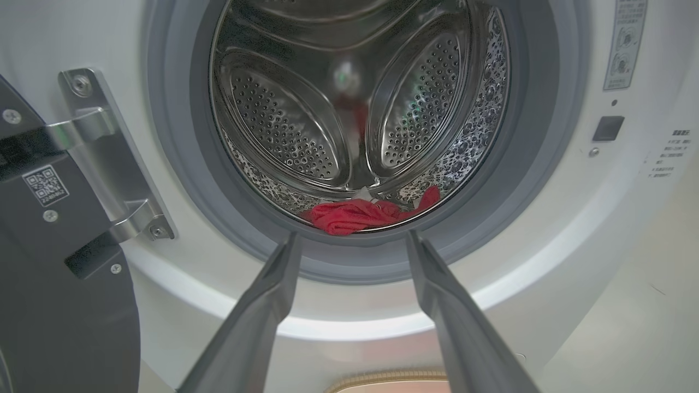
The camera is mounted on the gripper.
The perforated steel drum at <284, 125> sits 49.2 cm from the camera.
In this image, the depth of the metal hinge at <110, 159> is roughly 18.4 cm.
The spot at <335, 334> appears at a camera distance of 30.0 cm.
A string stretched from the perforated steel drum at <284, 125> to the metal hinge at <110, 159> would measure 32.6 cm.
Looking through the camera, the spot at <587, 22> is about 16.8 cm away.
